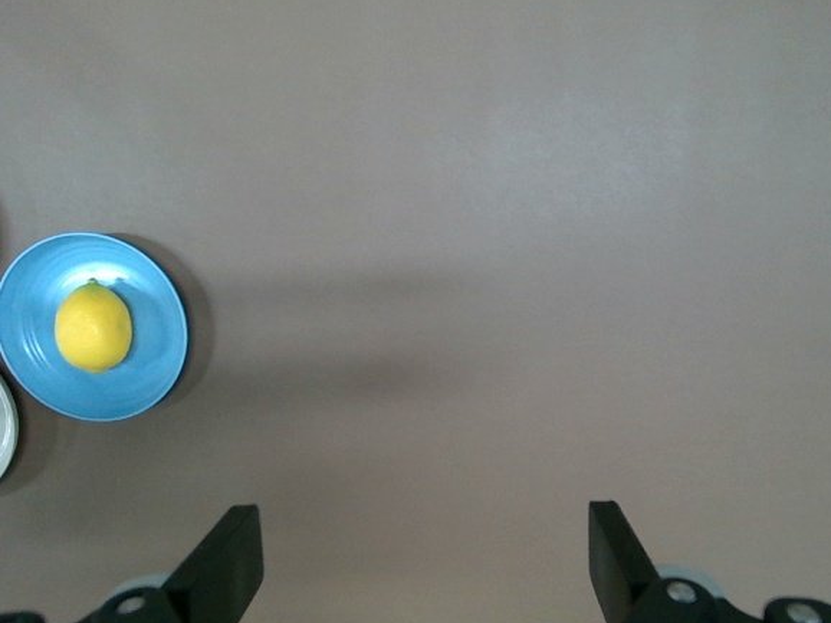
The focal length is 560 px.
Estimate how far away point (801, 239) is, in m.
0.567
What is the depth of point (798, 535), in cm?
62.4
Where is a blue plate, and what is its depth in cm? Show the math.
Position in the image: (59, 262)
Opposite edges: (94, 233), (94, 420)
Size in pixels = 420 - 233 = 187 px
True size ≈ 20.3 cm
Distance = focal length × true size / size in pixels = 560 × 20.3 / 187 = 60.8 cm
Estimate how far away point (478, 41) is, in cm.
54.1
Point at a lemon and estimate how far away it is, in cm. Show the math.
Position in the image: (94, 318)
Opposite edges: (64, 301), (122, 358)
Size in pixels = √((122 - 64)² + (358 - 301)²) = 81 px
True size ≈ 7.8 cm
Distance = focal length × true size / size in pixels = 560 × 7.8 / 81 = 53.9 cm
